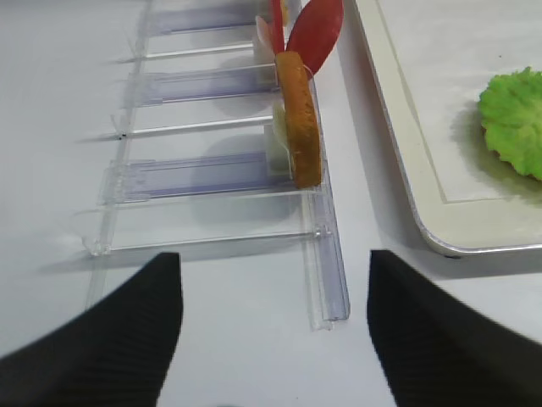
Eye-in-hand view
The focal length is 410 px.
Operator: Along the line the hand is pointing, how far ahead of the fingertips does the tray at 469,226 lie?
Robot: approximately 16.7cm
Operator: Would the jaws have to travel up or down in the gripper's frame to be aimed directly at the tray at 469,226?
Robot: down
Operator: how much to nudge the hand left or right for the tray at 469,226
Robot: 14.4cm right
